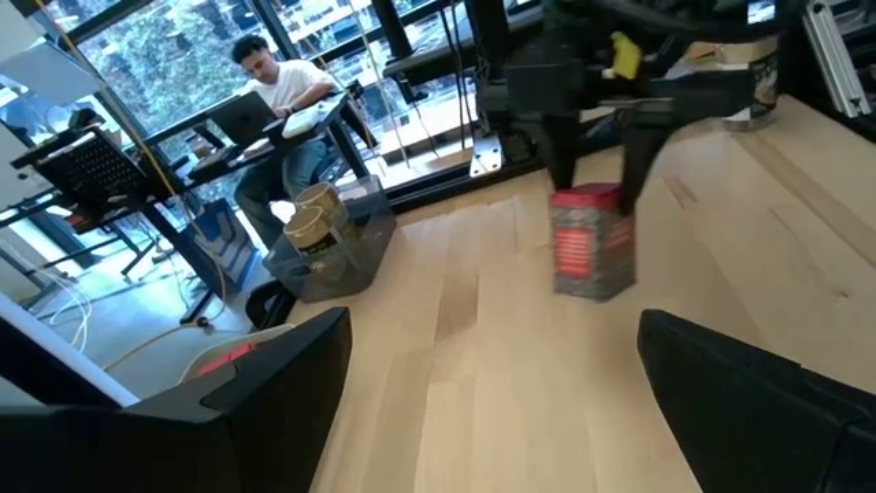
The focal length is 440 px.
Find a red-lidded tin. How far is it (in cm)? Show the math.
Position in the image: (594, 233)
Opposite edges: (591, 184), (596, 300)
Size in the image = √((596 - 591)² + (300 - 184)²) = 116 px
True size ≈ 8.7 cm
Distance = focal length · true size / size in the image = 440 · 8.7 / 116 = 33.0 cm
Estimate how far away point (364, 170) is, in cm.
240.2
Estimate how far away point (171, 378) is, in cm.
229.1
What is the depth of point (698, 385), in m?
0.083
